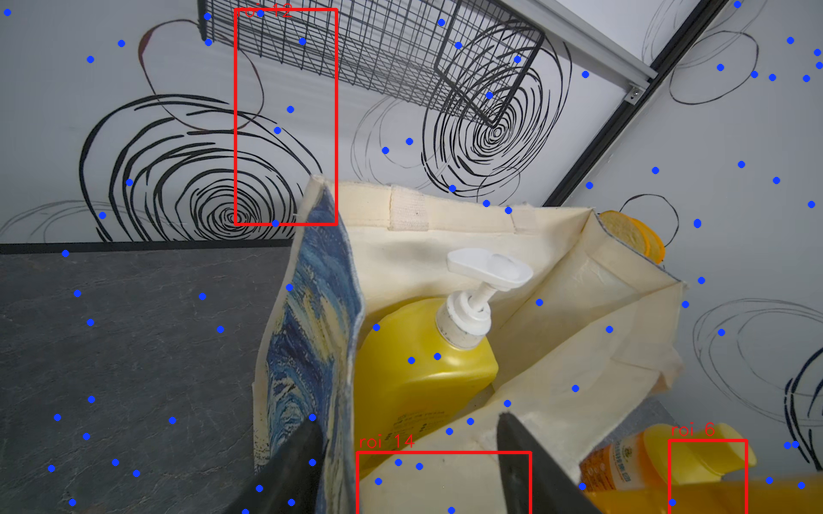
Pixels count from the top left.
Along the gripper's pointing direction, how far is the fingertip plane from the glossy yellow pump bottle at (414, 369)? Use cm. about 8.3 centimetres
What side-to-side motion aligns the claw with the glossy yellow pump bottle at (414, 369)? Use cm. right 0.4 centimetres
